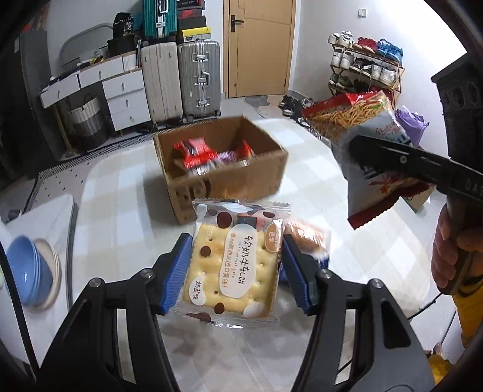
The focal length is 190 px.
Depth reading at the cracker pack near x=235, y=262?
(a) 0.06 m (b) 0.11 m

b

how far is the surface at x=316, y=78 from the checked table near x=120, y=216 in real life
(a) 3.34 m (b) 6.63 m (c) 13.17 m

a

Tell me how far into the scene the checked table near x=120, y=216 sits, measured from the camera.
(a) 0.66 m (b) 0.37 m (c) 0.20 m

b

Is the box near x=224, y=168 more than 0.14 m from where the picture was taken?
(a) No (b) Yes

b

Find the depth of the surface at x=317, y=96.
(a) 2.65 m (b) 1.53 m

a

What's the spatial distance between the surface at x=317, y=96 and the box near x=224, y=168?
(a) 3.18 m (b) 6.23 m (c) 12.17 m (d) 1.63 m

a

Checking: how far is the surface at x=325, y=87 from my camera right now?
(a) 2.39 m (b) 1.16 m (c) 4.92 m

a

